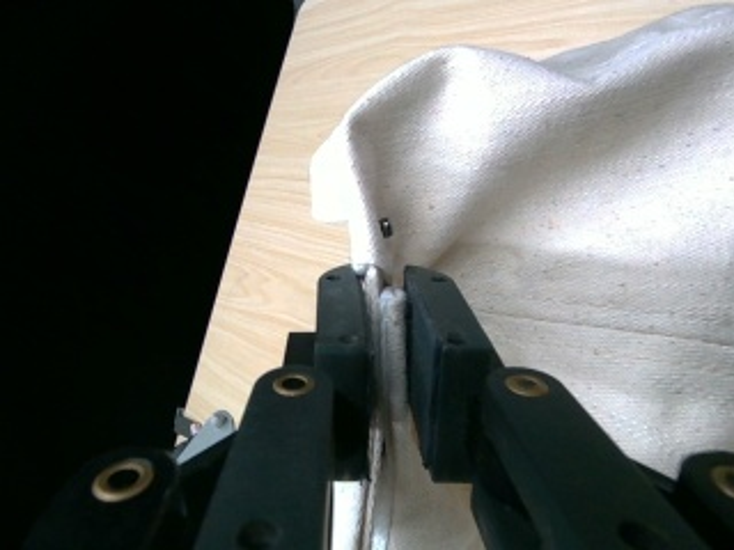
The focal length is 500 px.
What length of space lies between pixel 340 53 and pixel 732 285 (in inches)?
17.72

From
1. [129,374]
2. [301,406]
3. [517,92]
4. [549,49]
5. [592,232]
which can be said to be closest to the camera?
[301,406]

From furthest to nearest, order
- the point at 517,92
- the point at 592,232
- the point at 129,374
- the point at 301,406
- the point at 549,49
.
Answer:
the point at 129,374 > the point at 549,49 > the point at 592,232 > the point at 517,92 > the point at 301,406

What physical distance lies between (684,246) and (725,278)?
15mm

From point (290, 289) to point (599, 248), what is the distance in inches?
14.23

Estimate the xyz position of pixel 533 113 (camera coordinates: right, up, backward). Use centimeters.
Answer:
(4.8, 4.7, -14.8)

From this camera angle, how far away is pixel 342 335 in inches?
3.22

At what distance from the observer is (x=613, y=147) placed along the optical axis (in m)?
0.17

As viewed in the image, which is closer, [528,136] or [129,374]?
[528,136]

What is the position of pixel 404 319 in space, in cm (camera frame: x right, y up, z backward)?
(0.7, -0.9, -9.6)

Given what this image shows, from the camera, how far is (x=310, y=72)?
1.785ft

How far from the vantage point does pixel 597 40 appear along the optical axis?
0.35 m

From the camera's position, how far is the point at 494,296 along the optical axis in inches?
7.03

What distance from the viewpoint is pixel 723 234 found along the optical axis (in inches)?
6.30

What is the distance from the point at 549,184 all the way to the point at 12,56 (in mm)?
1120

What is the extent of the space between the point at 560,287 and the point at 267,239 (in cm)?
40.2

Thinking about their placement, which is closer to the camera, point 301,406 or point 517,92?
point 301,406

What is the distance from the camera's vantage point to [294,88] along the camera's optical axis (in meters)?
0.56

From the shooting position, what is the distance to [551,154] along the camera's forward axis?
0.531 ft

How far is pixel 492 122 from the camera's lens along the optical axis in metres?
0.15

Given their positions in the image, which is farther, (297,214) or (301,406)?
(297,214)

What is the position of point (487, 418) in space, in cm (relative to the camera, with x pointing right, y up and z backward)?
(1.7, -2.0, -7.1)
